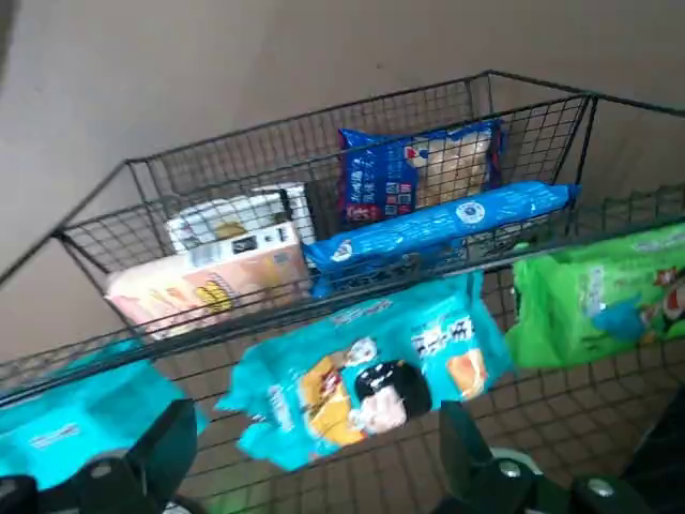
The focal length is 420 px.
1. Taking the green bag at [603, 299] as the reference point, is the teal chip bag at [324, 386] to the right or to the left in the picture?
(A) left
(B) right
(A)
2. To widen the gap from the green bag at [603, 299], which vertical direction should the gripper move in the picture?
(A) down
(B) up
(A)
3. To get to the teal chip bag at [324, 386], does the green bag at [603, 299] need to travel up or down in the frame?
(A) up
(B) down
(B)
